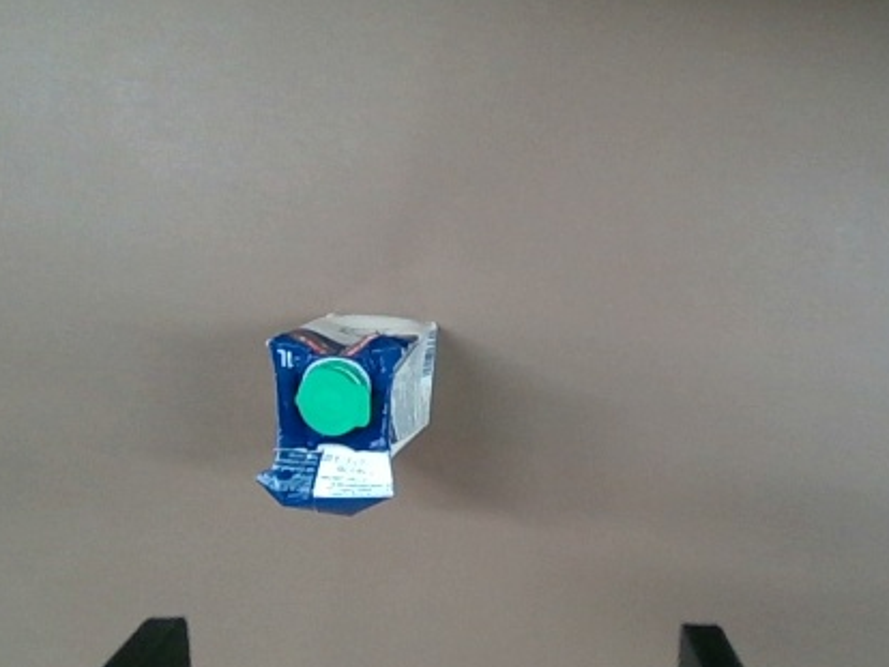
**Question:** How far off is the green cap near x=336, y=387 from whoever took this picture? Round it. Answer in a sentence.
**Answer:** The green cap near x=336, y=387 lies at roughly 36 cm from the camera.

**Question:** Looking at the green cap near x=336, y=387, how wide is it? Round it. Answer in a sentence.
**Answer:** The true width of the green cap near x=336, y=387 is 3 cm.

